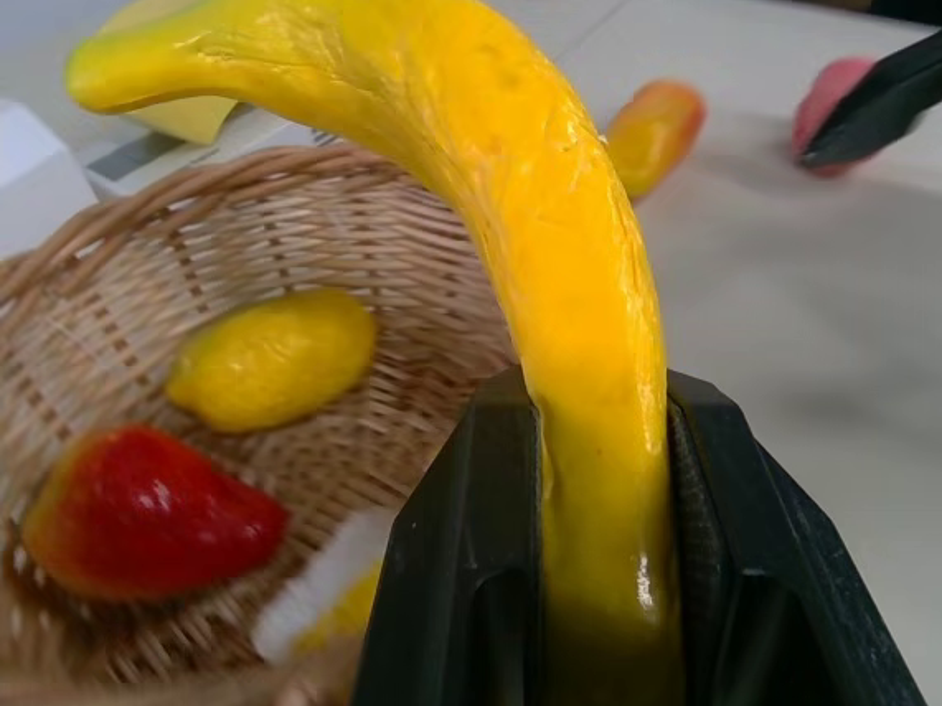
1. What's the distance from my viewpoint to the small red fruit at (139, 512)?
That's 19.6 cm.
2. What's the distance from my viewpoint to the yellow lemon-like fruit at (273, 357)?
That's 24.2 cm.
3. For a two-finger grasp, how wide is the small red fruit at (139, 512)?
Maybe 6.4 cm.
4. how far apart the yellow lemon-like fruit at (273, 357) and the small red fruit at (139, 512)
6.9 cm or so.
